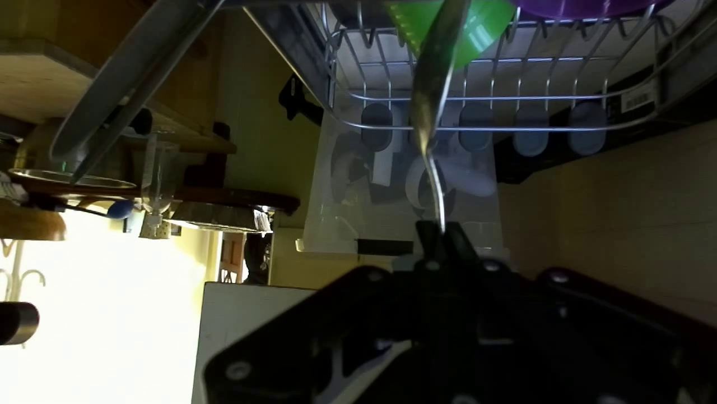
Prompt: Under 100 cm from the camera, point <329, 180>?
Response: Yes

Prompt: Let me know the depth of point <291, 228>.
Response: Looking through the camera, point <291, 228> is about 122.9 cm away.

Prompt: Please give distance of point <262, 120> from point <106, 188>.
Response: Between point <262, 120> and point <106, 188>, the distance is 46.6 cm.

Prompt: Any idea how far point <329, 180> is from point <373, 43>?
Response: The distance of point <329, 180> from point <373, 43> is about 26.4 cm.

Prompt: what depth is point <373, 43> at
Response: The depth of point <373, 43> is 43.4 cm.

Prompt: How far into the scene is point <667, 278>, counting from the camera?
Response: Point <667, 278> lies at roughly 62.6 cm from the camera.

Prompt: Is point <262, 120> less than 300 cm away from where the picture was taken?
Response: Yes

